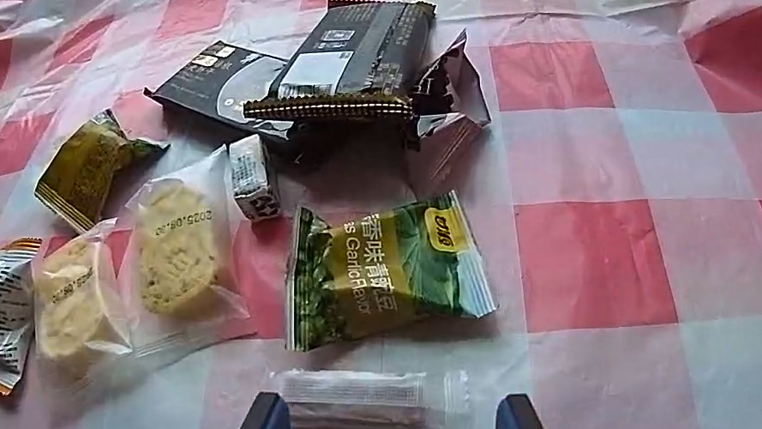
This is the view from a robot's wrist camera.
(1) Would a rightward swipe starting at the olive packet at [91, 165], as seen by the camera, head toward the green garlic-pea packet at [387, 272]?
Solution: yes
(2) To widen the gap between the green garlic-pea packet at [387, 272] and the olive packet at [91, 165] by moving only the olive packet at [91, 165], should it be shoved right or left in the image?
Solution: left
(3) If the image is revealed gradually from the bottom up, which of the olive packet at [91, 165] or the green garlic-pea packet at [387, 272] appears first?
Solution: the green garlic-pea packet
